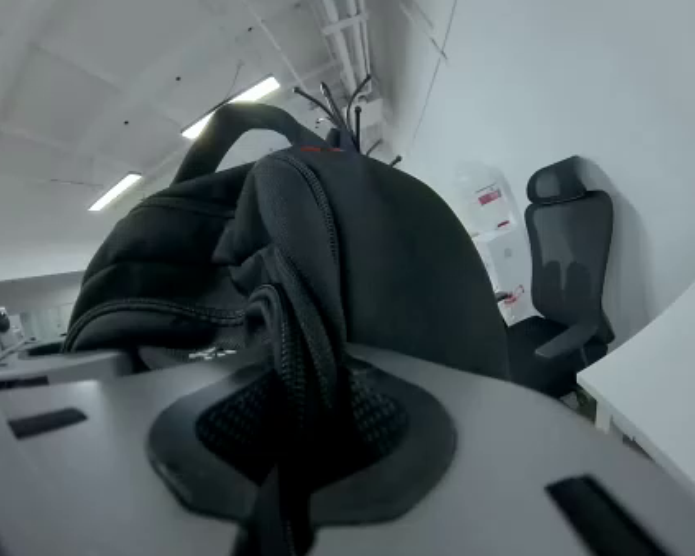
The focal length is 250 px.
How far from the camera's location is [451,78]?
1341 millimetres

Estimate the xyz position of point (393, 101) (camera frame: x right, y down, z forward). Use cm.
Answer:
(73.8, -248.7, 297.7)

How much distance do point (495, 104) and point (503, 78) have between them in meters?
0.202

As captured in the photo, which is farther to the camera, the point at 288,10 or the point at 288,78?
the point at 288,78

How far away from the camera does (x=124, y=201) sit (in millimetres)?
3524

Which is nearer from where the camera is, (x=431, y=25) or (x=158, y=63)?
(x=431, y=25)

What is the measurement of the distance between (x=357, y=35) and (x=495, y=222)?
6.060 ft

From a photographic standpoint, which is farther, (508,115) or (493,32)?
(508,115)

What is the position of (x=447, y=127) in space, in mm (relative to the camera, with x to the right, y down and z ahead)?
(923, -1270, 1862)

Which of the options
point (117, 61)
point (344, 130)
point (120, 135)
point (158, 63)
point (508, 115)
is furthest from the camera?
point (120, 135)

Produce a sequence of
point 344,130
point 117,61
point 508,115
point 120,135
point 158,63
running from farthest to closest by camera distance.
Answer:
point 120,135, point 158,63, point 117,61, point 508,115, point 344,130

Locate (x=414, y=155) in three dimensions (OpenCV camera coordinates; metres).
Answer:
(1.042, -1.763, 3.331)

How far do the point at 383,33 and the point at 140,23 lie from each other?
2.481 meters

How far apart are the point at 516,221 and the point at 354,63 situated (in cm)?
213.2

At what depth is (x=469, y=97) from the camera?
1.300 m

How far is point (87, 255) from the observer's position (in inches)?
121.14

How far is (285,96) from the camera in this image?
283.8cm

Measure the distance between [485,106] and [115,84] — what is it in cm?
355.0

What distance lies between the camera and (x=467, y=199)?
5.197 feet

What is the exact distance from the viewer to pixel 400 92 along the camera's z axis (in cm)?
252.2

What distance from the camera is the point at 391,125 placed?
3.819 meters

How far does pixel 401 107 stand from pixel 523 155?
2297mm

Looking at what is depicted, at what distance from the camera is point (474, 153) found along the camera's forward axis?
1.661 meters
